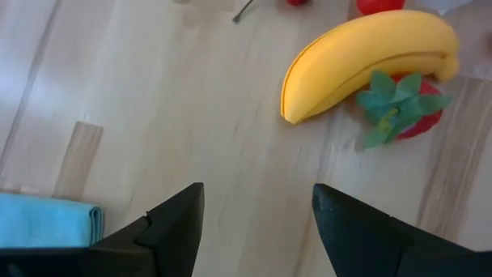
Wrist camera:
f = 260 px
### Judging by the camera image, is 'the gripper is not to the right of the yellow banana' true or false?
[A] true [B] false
[A] true

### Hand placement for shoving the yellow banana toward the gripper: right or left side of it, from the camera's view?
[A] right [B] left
[A] right

